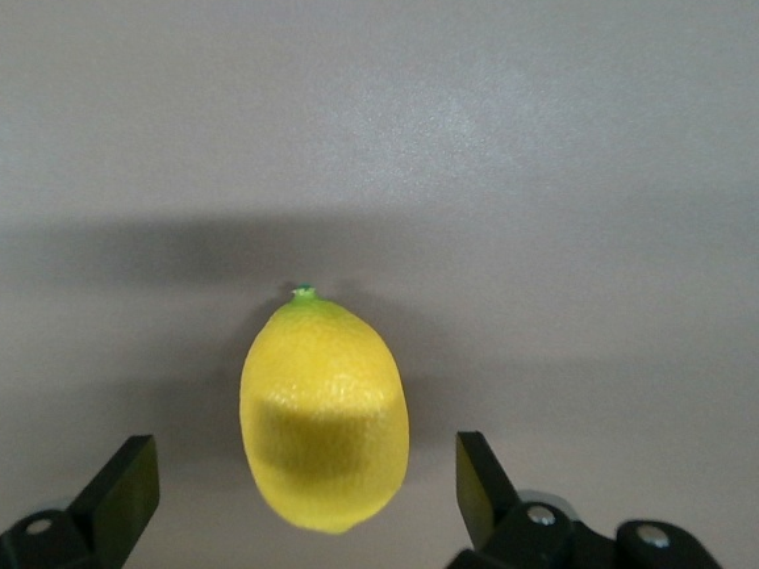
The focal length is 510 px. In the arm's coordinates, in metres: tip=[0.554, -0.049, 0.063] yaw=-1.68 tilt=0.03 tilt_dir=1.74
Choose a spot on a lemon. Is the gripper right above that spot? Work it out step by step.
Lemon: pixel (321, 398)
Going straight down, the gripper lands at: (308, 439)
Error right in the image ≈ 0.005 m
Error up in the image ≈ 0.013 m
Image right, in the arm's axes = (cos(yaw), sin(yaw)) = (cos(-1.68), sin(-1.68)) = (-0.109, -0.994)
Image up, in the arm's axes = (-sin(yaw), cos(yaw)) = (0.994, -0.109)
Move = error right × image right + error up × image up = 0.005 × (-0.109, -0.994) + 0.013 × (0.994, -0.109) = (0.012, -0.006) m
New position = tip + move = (0.554, -0.049) + (0.012, -0.006) = (0.566, -0.055) m
Distance to move = √(0.012² + (-0.006)²) = 0.013 m
Lined up (within 0.02 m)? 0.013 < 0.02, so yes
